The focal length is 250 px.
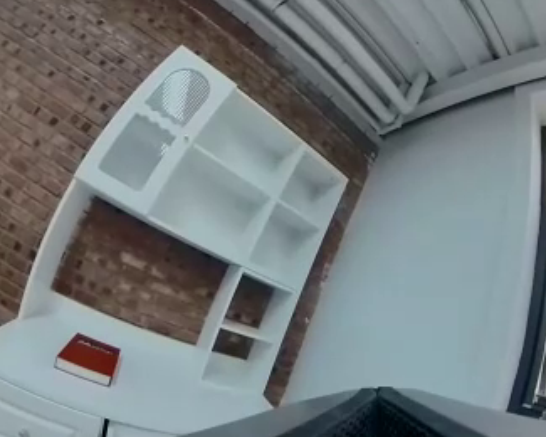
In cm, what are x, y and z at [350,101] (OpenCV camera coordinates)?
(47.0, -80.8, 165.3)

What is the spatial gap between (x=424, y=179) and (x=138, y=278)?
155.7 centimetres

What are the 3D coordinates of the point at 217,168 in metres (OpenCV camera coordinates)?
(-0.238, -0.211, 1.161)

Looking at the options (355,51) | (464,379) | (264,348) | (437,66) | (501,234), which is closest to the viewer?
(464,379)

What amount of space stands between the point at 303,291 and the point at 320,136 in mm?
1005

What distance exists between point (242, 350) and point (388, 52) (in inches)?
81.96

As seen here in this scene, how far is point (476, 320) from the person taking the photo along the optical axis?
651mm

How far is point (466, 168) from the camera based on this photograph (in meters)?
1.062

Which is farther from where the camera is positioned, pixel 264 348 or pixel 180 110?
pixel 264 348

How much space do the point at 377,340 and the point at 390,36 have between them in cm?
187.7

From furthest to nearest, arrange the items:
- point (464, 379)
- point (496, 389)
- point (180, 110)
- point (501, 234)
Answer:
point (180, 110), point (501, 234), point (464, 379), point (496, 389)

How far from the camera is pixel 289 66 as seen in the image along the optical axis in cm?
165.8

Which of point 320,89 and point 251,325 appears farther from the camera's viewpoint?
point 320,89

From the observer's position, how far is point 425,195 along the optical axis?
1210mm

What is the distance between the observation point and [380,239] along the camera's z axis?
1.334 metres

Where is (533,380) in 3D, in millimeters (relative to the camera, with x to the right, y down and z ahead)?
(890, 572, 459)

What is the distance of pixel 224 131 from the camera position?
135.5cm

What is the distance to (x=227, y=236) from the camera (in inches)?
51.16

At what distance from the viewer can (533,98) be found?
860mm

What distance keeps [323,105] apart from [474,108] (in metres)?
1.000

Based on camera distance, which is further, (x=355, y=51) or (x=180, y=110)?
(x=355, y=51)

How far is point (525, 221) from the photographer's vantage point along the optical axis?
0.631 meters

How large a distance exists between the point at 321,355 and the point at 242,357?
0.432 m
